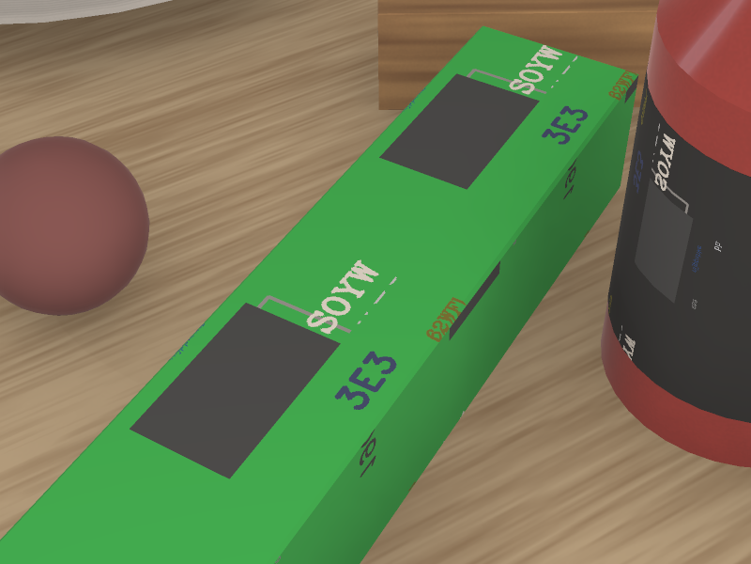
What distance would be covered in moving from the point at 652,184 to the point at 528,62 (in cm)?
8.2

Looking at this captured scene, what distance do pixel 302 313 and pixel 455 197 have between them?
4.9 cm

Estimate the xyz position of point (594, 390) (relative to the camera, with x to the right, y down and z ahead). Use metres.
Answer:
(0.051, 0.025, 0.292)

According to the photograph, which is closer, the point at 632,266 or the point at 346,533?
the point at 346,533

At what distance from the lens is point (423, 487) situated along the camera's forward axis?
0.896ft

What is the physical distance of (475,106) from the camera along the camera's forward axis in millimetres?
307

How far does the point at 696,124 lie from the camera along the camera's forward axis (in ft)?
0.749

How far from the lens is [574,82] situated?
313 millimetres

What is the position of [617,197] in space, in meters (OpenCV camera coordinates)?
(0.065, -0.023, 0.341)

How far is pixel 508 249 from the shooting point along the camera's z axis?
0.272m

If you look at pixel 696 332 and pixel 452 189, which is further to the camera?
pixel 452 189

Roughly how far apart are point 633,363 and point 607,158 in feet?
0.210

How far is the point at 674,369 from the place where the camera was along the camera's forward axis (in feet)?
0.875

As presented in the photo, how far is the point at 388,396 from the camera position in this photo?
0.242 metres

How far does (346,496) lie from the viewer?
0.777 feet

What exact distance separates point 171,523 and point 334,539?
0.034 m

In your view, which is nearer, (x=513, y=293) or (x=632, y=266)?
(x=632, y=266)
